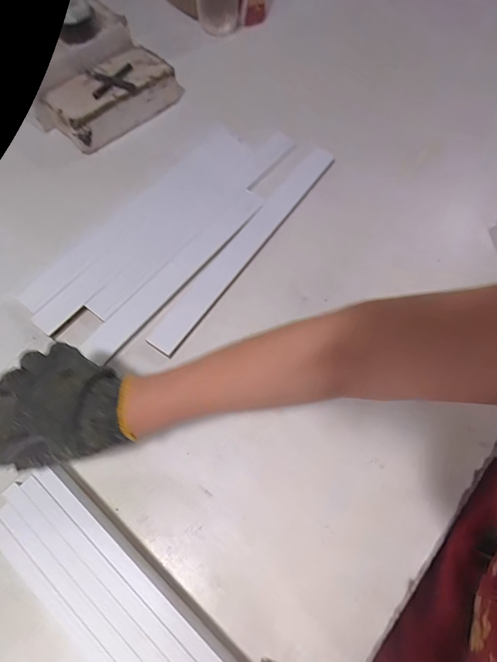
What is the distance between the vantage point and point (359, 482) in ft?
1.447

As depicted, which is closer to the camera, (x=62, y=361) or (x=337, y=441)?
(x=62, y=361)

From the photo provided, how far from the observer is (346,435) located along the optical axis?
0.452 meters

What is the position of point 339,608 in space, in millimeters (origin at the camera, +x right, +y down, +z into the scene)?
(93, 282, 394)

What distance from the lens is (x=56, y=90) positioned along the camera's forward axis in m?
0.638

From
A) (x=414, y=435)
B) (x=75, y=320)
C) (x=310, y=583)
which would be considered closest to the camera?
(x=310, y=583)

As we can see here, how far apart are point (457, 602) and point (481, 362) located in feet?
0.925

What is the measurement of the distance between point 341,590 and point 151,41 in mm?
1138

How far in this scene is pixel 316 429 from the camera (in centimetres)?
45.6

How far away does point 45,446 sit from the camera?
355 mm

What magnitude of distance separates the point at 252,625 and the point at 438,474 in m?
0.255

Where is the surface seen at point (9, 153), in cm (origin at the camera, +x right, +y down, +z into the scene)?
(-40.1, -29.7, 65.2)

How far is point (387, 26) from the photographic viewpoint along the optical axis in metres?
0.635

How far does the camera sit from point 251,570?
40.9 cm

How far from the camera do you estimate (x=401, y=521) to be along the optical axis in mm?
428

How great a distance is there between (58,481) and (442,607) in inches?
16.06

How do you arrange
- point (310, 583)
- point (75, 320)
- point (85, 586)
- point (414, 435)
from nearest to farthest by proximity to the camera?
1. point (85, 586)
2. point (310, 583)
3. point (414, 435)
4. point (75, 320)

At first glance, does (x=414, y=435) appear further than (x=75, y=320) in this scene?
No

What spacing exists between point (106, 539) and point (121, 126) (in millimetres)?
628

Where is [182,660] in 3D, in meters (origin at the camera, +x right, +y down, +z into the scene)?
(-0.059, 0.295, 0.347)

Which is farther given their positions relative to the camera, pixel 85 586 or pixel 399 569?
pixel 399 569

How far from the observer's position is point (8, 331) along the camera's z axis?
0.522 m

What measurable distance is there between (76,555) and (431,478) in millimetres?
383
